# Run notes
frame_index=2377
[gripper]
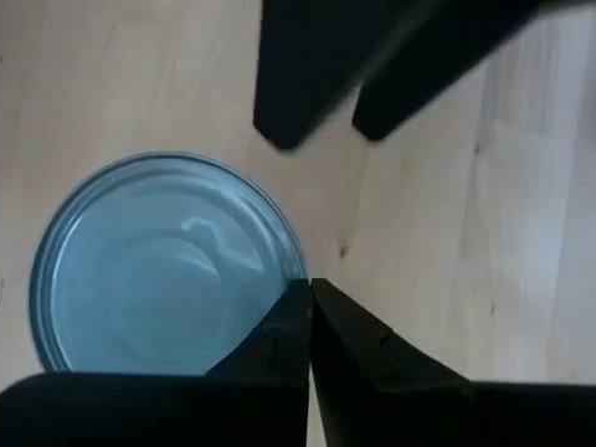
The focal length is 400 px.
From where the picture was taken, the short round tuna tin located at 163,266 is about one hundred fourteen millimetres away.
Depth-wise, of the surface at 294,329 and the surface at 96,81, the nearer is the surface at 294,329.
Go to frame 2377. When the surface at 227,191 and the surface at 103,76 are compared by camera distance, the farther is the surface at 103,76.
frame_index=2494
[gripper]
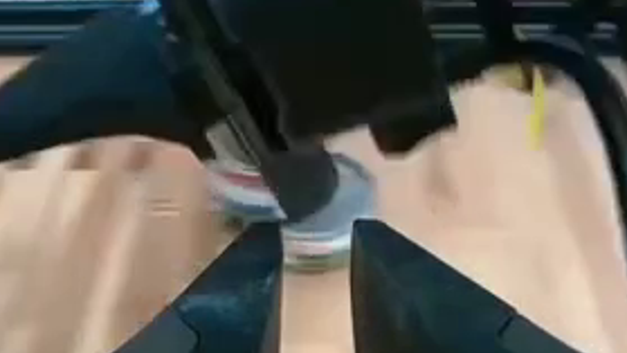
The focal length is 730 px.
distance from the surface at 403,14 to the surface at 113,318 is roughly one hundred sixty-four millimetres
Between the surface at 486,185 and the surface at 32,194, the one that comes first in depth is the surface at 32,194.
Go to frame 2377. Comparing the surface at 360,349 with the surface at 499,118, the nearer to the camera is the surface at 360,349.
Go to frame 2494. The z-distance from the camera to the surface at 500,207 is five hundred sixteen millimetres.
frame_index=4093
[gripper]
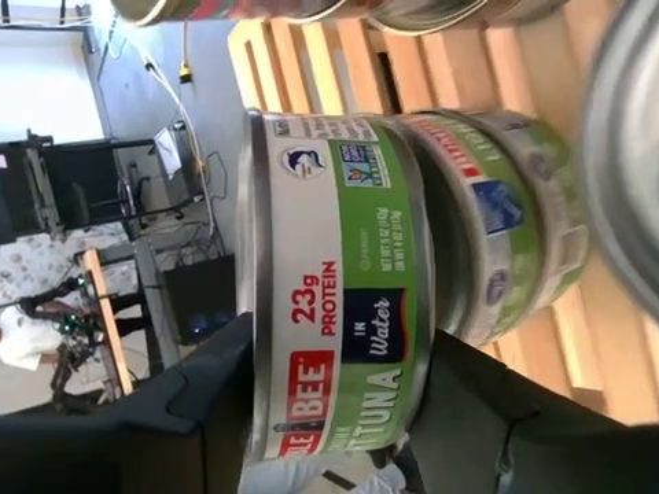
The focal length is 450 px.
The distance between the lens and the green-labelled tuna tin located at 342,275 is eighty millimetres.
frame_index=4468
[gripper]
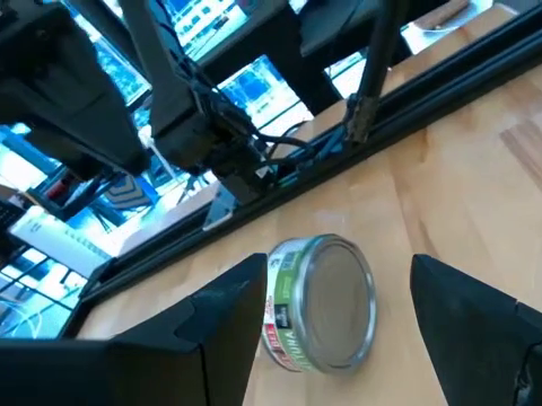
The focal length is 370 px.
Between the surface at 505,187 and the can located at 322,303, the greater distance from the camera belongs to the surface at 505,187.
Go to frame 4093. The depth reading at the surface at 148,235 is three thousand thirty-one millimetres.
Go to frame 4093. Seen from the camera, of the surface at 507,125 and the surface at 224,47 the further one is the surface at 224,47.
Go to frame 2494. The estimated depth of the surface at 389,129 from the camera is one hundred forty-six millimetres.
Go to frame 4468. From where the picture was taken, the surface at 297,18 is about six hundred twenty-one millimetres away.
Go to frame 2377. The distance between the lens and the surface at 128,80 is one hundred fifty-four millimetres.
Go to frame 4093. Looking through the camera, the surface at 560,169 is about one hundred thirty-seven millimetres away.
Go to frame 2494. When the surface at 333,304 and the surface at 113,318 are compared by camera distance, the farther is the surface at 333,304.
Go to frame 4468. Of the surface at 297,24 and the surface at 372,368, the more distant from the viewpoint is the surface at 297,24.
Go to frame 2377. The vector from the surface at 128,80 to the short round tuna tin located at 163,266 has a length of eighty-five millimetres.
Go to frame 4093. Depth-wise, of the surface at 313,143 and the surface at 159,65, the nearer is the surface at 313,143.
